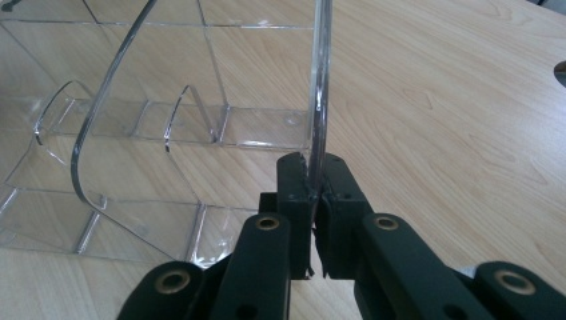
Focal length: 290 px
What's the depth to the point at (342, 88)? Tell me briefly. -> It's about 0.275 m away.
Tell me the distance between the camera and the organizer at (135, 134). Tell me briefly. -> Roughly 0.256 m.
How far apart, point to point, are the organizer at (135, 134) and the point at (220, 107)? Tell me briefly. -> Somewhere around 0.079 m.
What's the extra depth of the point at (378, 20) beyond the point at (204, 184)? Tell me briefly. -> Depth difference is 0.099 m.
Depth reading at the point at (422, 18)? Tell me briefly. -> That's 0.326 m.
